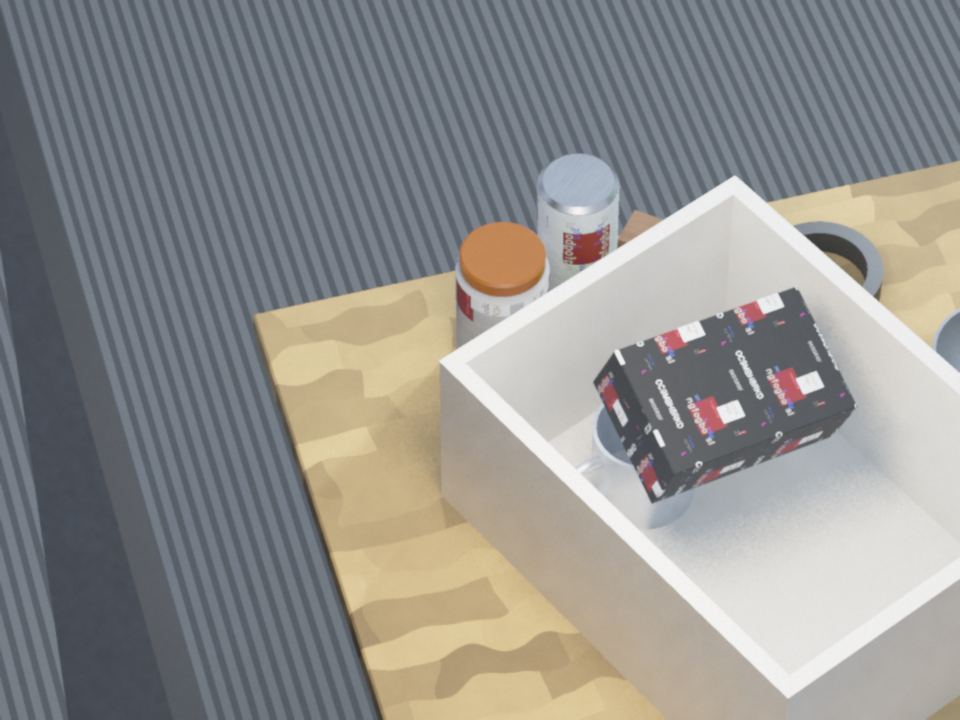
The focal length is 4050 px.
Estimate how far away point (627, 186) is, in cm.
435.7
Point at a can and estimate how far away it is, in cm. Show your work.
Position in the image: (576, 214)
Endpoints: (578, 154), (578, 273)
Size in pixels = 273 - 154 = 119 px
Physical size ≈ 9.8 cm
Depth = focal length * physical size / size in pixels = 4050 * 9.8 / 119 = 333.5 cm
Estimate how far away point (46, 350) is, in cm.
294.8
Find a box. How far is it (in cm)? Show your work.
Position in the image: (724, 394)
Endpoints: (617, 433), (830, 354)
Size in pixels = sqrt((830 - 617)^2 + (433 - 354)^2) = 227 px
Physical size ≈ 17.4 cm
Depth = focal length * physical size / size in pixels = 4050 * 17.4 / 227 = 310.4 cm
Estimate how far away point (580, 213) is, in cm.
325.6
